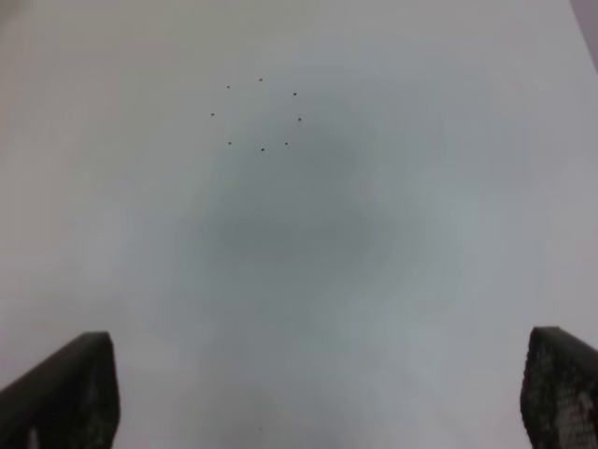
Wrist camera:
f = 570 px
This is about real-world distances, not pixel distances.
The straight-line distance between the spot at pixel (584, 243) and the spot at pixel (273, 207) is 0.230m.
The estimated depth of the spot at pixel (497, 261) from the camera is 0.409m.
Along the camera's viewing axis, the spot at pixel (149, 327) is 0.375m out.
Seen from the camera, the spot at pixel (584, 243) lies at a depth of 0.419m.
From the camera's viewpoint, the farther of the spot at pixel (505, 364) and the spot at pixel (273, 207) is the spot at pixel (273, 207).
